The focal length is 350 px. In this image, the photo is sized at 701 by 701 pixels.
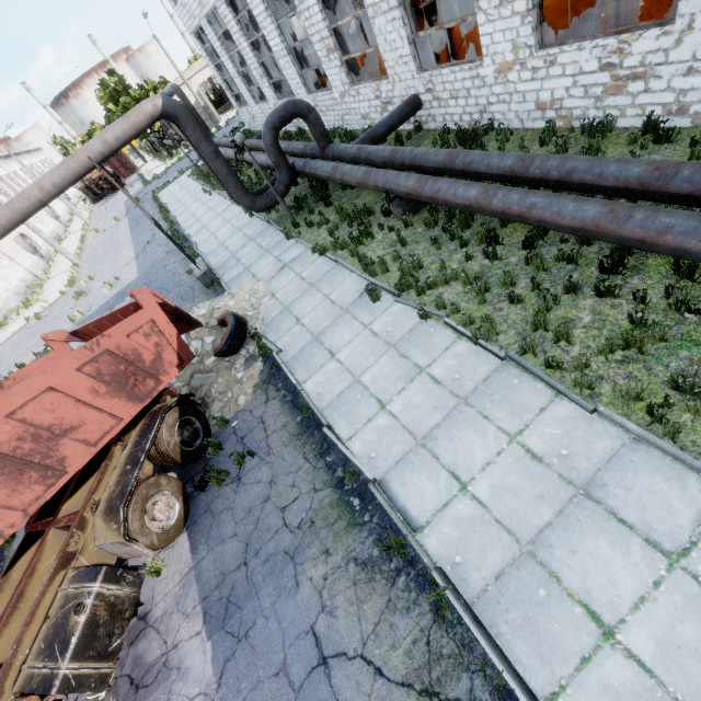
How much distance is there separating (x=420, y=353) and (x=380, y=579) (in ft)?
12.6

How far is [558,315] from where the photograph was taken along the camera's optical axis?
600cm

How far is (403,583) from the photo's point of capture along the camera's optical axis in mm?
4641

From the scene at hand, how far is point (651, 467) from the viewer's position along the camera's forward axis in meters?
4.19

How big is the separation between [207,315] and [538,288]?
849cm

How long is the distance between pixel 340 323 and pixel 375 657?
617 centimetres

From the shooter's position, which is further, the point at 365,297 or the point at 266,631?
the point at 365,297

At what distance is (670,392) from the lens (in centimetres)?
458

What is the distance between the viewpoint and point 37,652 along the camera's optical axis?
4.76m

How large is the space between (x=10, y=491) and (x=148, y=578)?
10.6 feet

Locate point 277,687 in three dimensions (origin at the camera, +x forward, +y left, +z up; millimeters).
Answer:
(4570, 950, -4392)

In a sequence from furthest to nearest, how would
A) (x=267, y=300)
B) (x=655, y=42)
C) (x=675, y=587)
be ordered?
(x=267, y=300) > (x=655, y=42) > (x=675, y=587)

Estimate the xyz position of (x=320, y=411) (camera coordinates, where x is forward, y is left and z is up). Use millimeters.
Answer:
(7133, 613, -1237)

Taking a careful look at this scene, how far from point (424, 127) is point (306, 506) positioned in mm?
13879

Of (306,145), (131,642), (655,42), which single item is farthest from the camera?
(306,145)

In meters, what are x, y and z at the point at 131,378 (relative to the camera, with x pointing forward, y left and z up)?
(6.52, 4.06, -0.52)

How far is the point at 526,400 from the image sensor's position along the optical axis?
17.6ft

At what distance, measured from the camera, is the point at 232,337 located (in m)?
9.23

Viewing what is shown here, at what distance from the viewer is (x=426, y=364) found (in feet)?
21.8

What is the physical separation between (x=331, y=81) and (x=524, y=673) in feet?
66.0

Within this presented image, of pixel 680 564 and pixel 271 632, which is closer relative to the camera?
pixel 680 564

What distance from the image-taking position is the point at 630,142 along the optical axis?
7.68m
